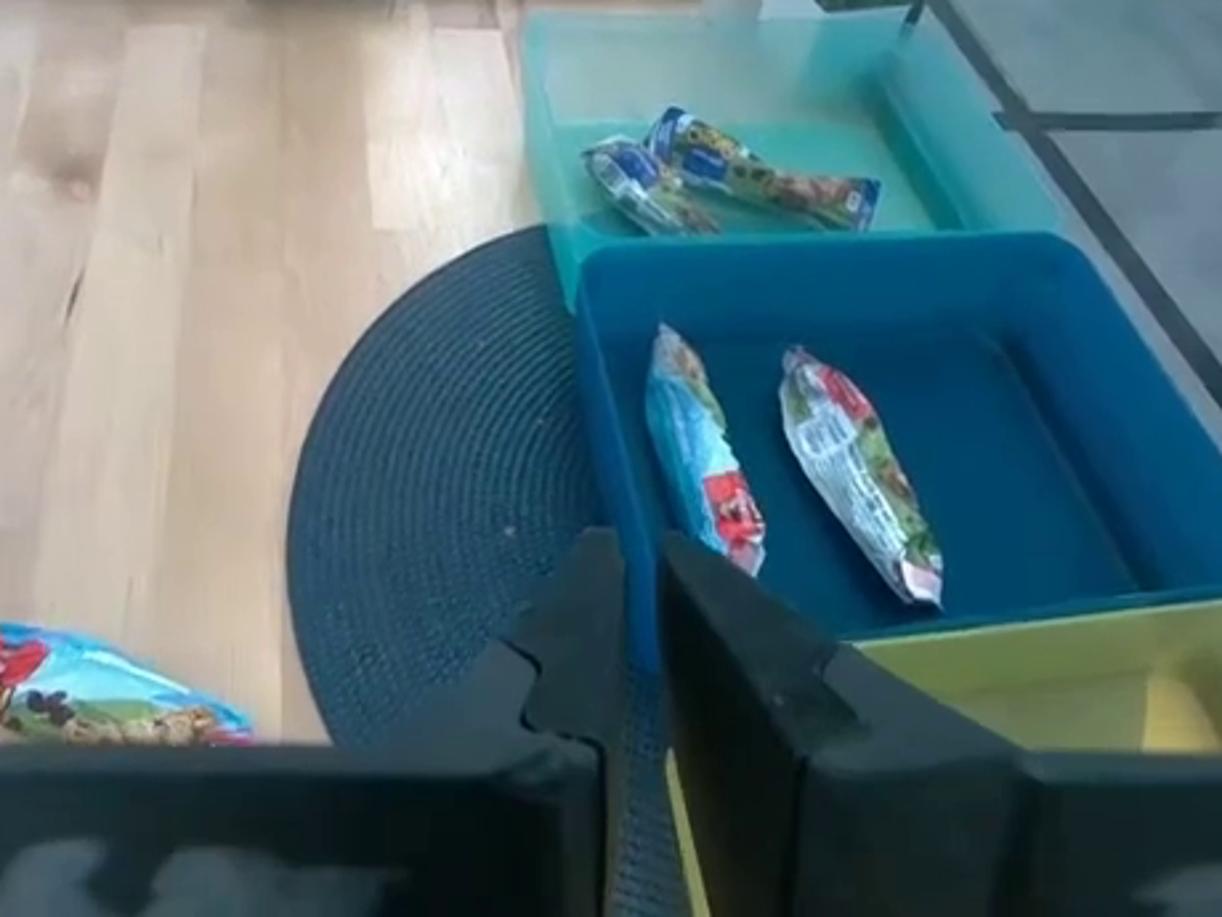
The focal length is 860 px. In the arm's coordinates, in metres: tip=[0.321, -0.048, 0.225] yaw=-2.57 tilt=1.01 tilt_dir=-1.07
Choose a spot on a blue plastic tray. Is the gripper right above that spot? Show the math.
Blue plastic tray: at (1090, 506)
Where the gripper would land: (507, 893)
Error right in the image ≈ 0.284 m
Error up in the image ≈ 0.176 m
Image right, in the arm's axes = (cos(yaw), sin(yaw)) = (cos(-2.57), sin(-2.57)) = (-0.841, -0.541)
Image up, in the arm's axes = (-sin(yaw), cos(yaw)) = (0.541, -0.841)
Move = error right * image right + error up * image up = 0.284 * (-0.841, -0.541) + 0.176 * (0.541, -0.841) = (-0.144, -0.302) m
Target = tip + move = (0.321, -0.048) + (-0.144, -0.302) = (0.177, -0.350) m
Distance to move = sqrt((-0.144)^2 + (-0.302)^2) = 0.335 m
Lined up (within 0.02 m)? 0.335 >= 0.02, so no
